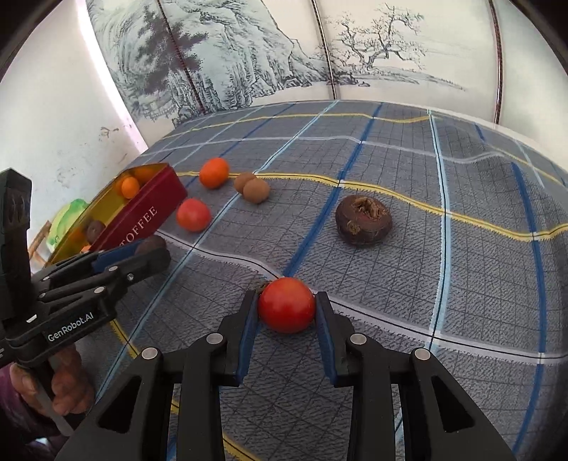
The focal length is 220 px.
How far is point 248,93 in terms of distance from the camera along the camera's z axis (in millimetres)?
602

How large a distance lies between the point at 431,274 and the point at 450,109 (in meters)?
0.566

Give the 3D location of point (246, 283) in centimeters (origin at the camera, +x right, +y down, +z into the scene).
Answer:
(-2.7, 3.1, 15.1)

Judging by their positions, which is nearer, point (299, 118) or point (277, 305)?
point (277, 305)

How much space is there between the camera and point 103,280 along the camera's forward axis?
0.093m

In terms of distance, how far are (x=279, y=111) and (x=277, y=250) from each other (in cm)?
40.5

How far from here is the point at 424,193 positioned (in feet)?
0.557

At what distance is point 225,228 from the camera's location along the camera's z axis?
197 millimetres

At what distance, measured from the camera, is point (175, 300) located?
0.154m

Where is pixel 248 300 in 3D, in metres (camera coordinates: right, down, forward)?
(-0.019, 0.031, 0.107)

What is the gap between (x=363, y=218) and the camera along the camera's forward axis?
137 millimetres

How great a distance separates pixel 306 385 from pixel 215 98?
84.9cm

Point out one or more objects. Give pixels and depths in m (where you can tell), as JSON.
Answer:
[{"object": "red tomato", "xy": [286, 309], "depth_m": 0.104}, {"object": "white wall", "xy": [52, 106]}]

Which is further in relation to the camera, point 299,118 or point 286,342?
point 299,118

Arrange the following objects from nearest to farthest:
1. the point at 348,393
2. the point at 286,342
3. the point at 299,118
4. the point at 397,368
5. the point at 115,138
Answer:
the point at 397,368, the point at 348,393, the point at 286,342, the point at 299,118, the point at 115,138

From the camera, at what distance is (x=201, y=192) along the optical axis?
0.842ft

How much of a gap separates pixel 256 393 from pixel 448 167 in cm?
27.7

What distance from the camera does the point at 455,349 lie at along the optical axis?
0.084m
